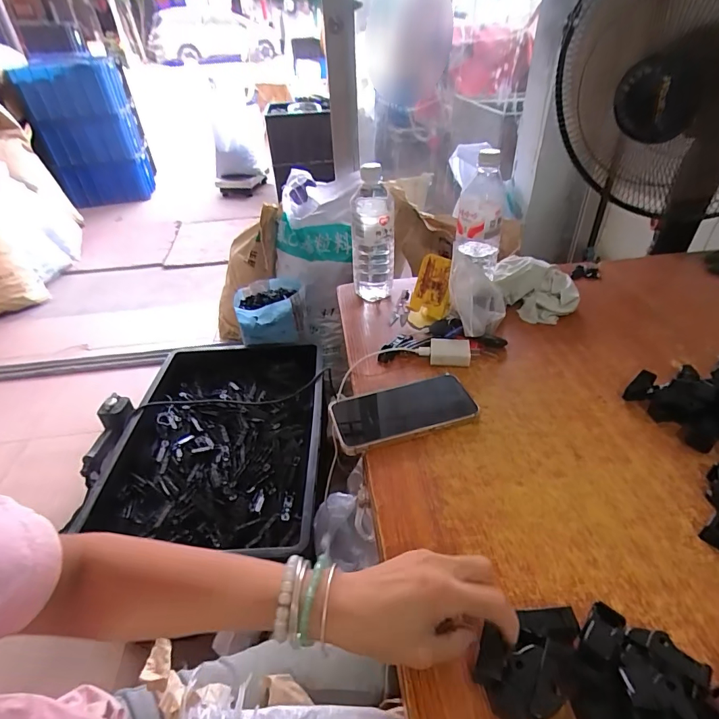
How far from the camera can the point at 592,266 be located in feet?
2.550

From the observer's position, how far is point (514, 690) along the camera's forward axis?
0.912 feet

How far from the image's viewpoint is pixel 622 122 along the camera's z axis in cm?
65.5

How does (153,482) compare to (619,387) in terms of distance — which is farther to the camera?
(153,482)

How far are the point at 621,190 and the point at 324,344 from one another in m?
1.013

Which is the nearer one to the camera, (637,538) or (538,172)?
(637,538)

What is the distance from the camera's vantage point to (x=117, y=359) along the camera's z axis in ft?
5.453

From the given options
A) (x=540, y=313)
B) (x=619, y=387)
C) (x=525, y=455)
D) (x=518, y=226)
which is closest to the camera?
(x=525, y=455)

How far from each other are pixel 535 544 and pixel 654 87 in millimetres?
662

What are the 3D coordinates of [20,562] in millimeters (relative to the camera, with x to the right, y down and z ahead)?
(-201, 120, 251)

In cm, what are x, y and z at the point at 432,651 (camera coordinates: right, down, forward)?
(4.7, 18.9, 27.3)

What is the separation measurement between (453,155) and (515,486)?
5.019 feet

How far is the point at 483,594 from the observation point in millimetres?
274

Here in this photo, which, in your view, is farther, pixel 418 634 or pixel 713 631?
pixel 713 631

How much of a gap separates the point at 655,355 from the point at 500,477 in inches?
12.44

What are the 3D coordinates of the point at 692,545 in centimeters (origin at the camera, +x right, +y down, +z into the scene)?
(28.8, 16.1, 36.6)

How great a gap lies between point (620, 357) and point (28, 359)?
2.005 meters

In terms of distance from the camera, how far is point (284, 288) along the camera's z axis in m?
1.193

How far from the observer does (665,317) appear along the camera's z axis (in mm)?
692

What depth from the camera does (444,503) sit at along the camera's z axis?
1.350 feet

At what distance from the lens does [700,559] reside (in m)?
0.356

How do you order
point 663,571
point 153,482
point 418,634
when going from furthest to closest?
point 153,482 > point 663,571 > point 418,634

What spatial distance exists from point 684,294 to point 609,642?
26.37 inches
